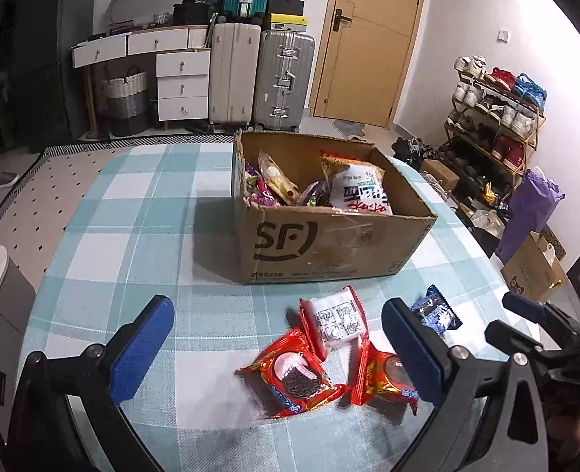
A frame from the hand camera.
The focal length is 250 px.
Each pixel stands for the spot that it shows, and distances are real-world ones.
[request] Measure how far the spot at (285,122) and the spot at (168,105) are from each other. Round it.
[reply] Roughly 85 cm.
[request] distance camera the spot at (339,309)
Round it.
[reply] Roughly 24 cm.
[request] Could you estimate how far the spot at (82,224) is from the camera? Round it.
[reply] The spot at (82,224) sits about 27 cm away.
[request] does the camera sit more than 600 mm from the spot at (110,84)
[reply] Yes.
